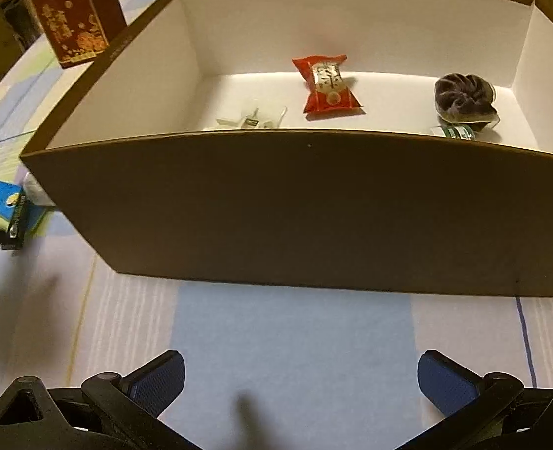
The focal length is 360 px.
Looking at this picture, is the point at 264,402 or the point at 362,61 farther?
the point at 362,61

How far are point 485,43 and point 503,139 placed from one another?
102 mm

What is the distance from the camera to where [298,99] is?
0.331 metres

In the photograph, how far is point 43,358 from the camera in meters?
0.215

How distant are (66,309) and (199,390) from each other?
0.401 ft

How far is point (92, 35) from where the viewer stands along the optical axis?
43.5 centimetres

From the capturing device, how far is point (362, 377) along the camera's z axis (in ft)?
0.611

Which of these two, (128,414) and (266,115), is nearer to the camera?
(128,414)

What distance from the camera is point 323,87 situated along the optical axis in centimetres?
30.3

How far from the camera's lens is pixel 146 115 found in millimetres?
276

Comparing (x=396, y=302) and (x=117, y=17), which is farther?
(x=117, y=17)

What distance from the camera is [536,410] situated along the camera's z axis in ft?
0.220

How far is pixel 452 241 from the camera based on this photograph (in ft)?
0.535

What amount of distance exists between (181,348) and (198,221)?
84 millimetres

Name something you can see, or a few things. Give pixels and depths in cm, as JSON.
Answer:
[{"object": "box", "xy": [348, 215], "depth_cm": 15.9}]

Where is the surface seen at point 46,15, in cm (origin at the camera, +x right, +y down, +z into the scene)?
(-33.4, -31.5, 39.8)

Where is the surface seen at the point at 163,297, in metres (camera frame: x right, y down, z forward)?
(-0.074, 0.046, 0.231)

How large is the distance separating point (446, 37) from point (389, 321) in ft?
0.890
